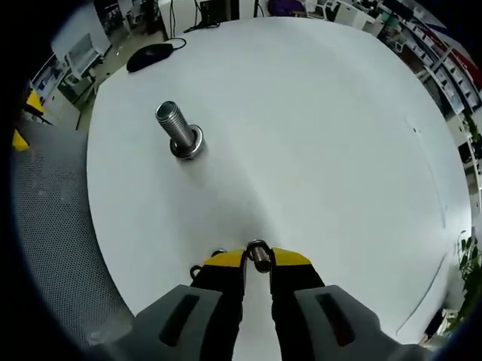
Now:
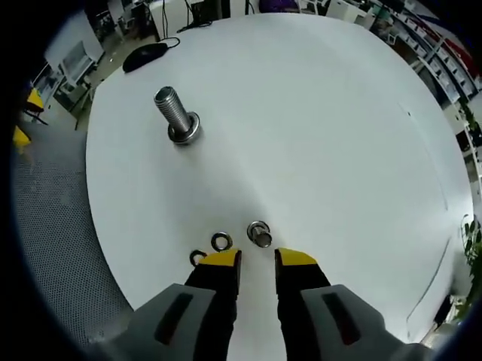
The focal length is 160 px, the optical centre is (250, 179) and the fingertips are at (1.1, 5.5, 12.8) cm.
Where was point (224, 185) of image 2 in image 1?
[226, 202]
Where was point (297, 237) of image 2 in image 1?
[298, 242]
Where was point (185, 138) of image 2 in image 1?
[188, 153]
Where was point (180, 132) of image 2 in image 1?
[183, 147]
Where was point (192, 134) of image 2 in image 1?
[195, 149]
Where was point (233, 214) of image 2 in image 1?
[235, 231]
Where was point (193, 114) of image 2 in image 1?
[196, 128]
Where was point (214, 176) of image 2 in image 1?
[217, 193]
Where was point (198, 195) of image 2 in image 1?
[200, 211]
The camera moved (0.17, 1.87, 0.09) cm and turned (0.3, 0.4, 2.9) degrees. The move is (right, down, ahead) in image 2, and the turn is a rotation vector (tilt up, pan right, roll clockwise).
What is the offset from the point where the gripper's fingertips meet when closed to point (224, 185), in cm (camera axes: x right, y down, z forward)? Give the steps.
Same point in image 1: (226, 202)
Lens distortion: small
Corrected for the turn = (226, 202) rotated by (-0.3, -0.4, -2.9) degrees = (226, 204)
Disparity in y = 204 - 185 = 19 px
Pixels from centre = 204 - 179 = 25 px
Depth = (focal length * move down - pixels from centre * move ahead) / disparity = (160 * 1.87 - 25 * 0.09) / 19 = (299.2 - 2.25) / 19 = 296.95 / 19 = 15.6 cm
Right of the camera = (x - centre x) * depth / focal length = (224 - 250) * 15.6 / 160 = -2.5 cm
Down from the camera = (y - centre y) * depth / focal length = (185 - 179) * 15.6 / 160 = 0.6 cm
From the fingertips = (right, down, depth) - fingertips = (-2.5, 0.6, 15.6) - (1.1, 5.5, 12.8) = (-3.6, -4.9, 2.8) cm
Would closing now pinch that exact spot? no
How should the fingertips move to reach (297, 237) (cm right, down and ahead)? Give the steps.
Same point in image 1: (298, 242)
Lens distortion: too large to triangulate
Depth by eye: about 13.5 cm
Right of the camera: about 4.3 cm
Down from the camera: about 5.3 cm
From the fingertips = (right, down, depth) - fingertips = (4.3, 5.3, 13.5) - (1.1, 5.5, 12.8) = (3.2, -0.2, 0.7) cm
Would closing now pinch that exact spot? maybe
